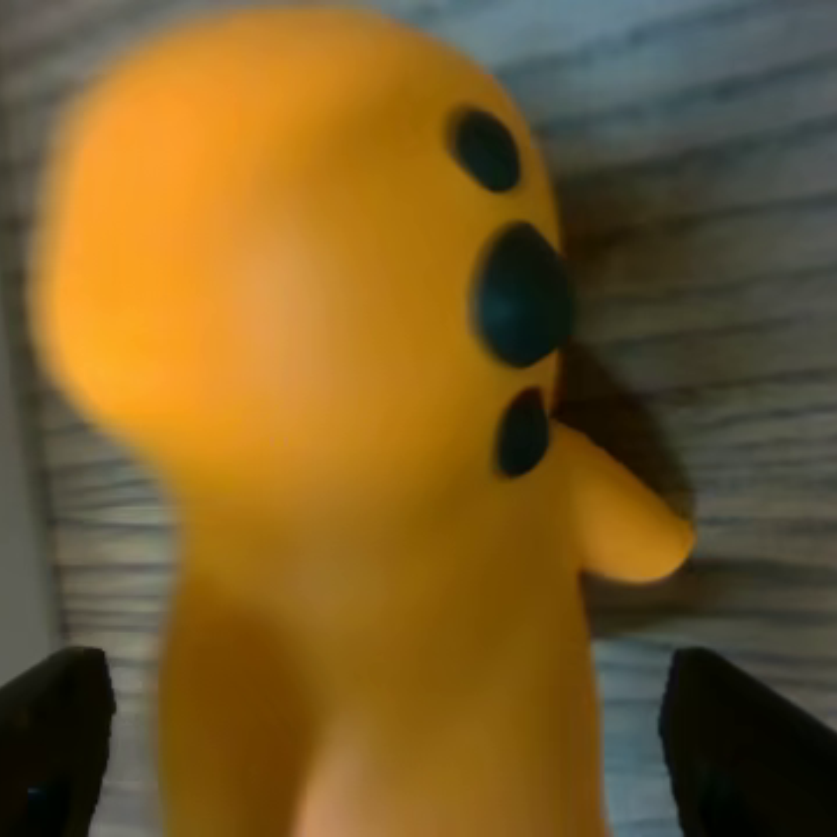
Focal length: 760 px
The gripper-frame move from the fingertips to the orange toy is 0.2 inches to the left, 2.1 inches up and 0.2 inches back.
